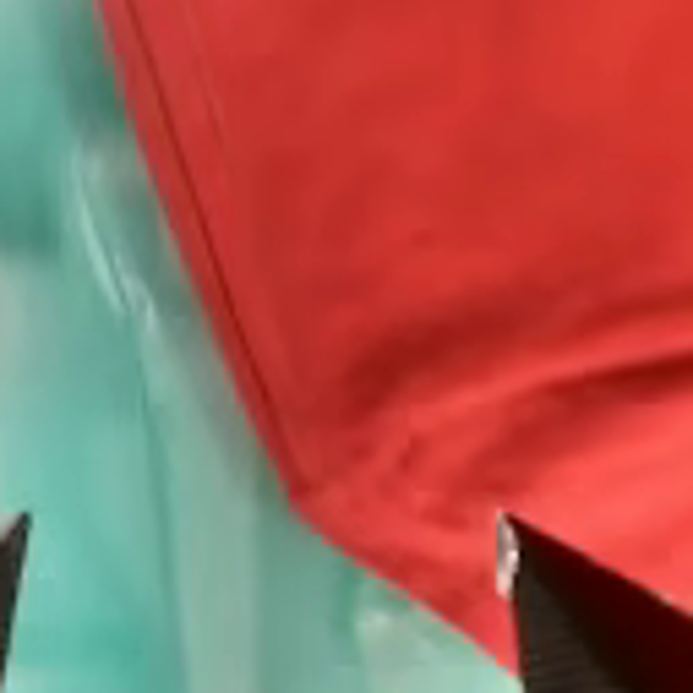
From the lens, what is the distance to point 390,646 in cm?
24.2

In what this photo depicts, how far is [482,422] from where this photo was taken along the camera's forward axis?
21.8cm

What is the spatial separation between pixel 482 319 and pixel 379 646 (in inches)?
2.77

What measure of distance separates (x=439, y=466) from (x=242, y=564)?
0.038 metres

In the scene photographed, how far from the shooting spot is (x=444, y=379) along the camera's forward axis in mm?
212

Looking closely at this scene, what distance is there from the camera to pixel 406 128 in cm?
18.7

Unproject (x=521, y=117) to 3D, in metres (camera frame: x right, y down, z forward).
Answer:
(0.025, -0.033, 0.190)

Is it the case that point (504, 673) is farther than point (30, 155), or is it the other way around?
point (504, 673)

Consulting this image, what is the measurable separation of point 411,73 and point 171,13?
0.034 meters

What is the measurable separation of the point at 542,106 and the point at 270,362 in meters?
0.056

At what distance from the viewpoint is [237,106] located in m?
0.181

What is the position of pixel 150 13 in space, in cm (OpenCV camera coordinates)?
(-2.6, -4.4, 17.3)

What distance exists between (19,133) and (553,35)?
0.076 m

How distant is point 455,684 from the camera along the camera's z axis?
250mm

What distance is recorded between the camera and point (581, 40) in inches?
7.33

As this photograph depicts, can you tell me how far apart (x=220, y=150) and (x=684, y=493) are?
10.6 centimetres

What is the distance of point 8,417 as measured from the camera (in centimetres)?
20.2

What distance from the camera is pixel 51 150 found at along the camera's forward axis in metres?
0.181

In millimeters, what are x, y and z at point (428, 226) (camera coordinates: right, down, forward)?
(12, -18, 197)
